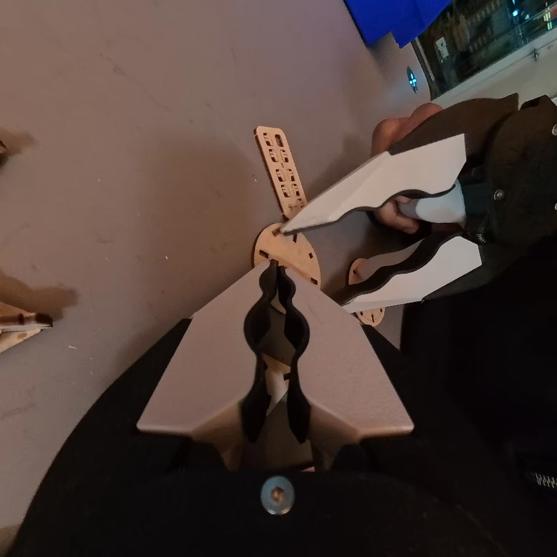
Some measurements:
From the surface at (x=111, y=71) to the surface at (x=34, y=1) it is 2.5 centimeters.
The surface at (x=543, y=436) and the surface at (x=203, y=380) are 23.3 centimeters apart.
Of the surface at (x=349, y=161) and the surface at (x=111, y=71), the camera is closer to the surface at (x=111, y=71).
